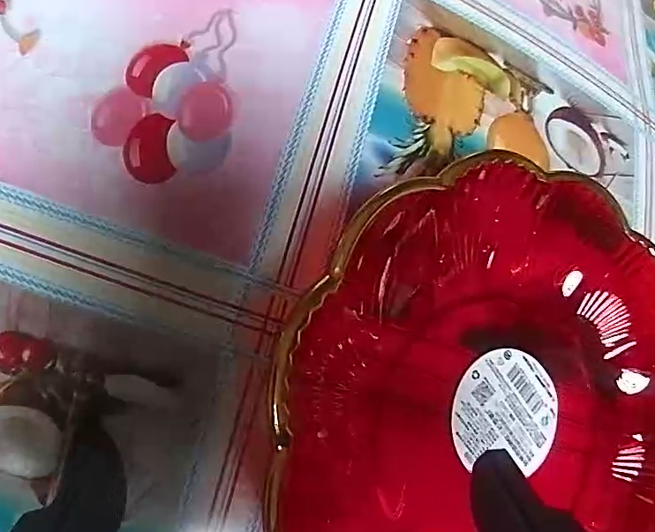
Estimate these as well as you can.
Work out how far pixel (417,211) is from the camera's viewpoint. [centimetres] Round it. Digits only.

14

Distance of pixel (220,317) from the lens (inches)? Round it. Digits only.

5

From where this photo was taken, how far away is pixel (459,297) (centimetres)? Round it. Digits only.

16

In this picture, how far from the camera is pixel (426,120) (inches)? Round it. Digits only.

7

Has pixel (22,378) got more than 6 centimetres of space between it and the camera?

yes

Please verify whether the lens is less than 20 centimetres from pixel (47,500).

yes

